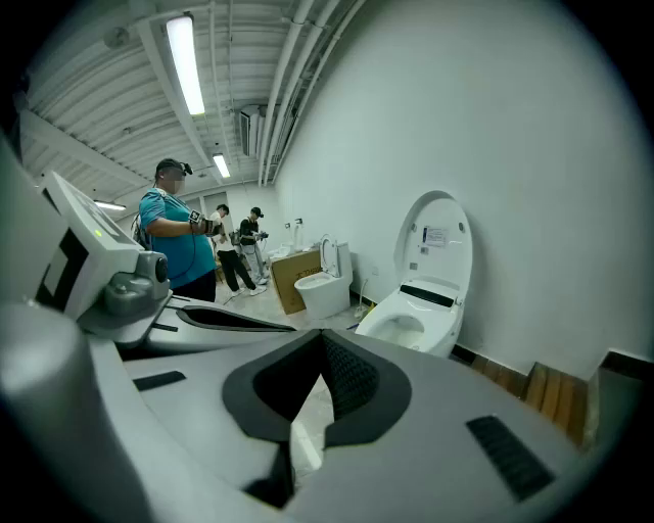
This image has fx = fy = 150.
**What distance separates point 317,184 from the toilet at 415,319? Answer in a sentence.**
Measured point to point, point 317,184 and the toilet at 415,319 are 71.0 inches apart.

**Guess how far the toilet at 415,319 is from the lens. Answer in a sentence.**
From the viewpoint of this photo, the toilet at 415,319 is 26.4 inches away.

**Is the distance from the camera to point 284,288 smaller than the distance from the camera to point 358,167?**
No.

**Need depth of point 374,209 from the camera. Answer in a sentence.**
The depth of point 374,209 is 43.5 inches.

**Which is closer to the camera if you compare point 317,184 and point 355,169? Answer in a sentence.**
Between point 317,184 and point 355,169, the one that comes first in depth is point 355,169.

